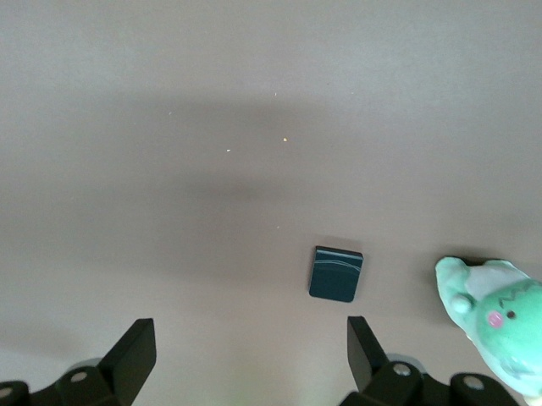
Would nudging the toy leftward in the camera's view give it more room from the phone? no
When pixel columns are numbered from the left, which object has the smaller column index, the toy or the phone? the phone
